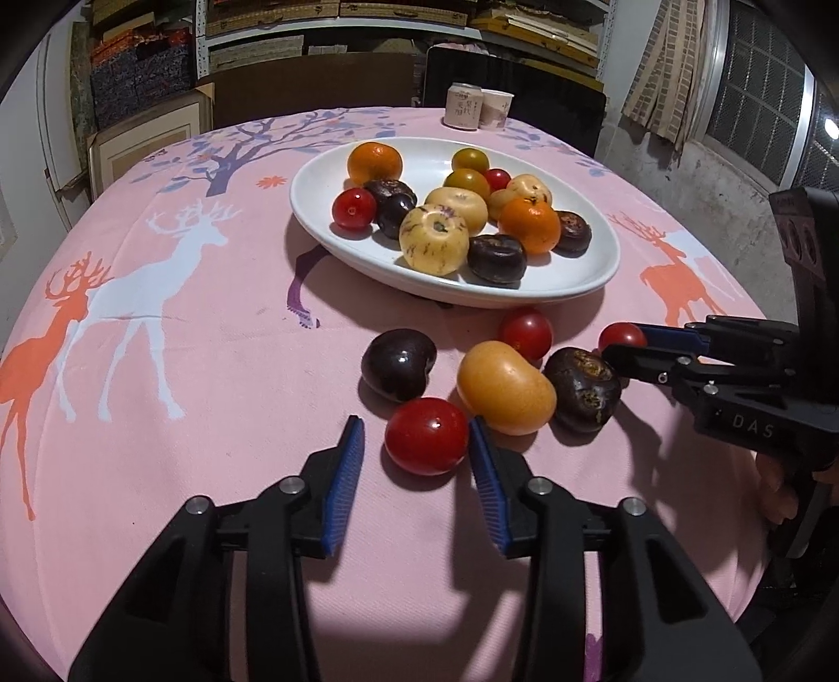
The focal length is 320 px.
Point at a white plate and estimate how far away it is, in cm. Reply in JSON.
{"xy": [551, 278], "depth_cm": 20.7}
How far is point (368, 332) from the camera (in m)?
0.168
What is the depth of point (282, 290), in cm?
18.2
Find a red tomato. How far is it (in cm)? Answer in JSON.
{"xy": [426, 434], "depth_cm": 10.8}
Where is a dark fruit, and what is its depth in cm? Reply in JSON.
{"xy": [397, 361], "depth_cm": 12.8}
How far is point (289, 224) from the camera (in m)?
0.229
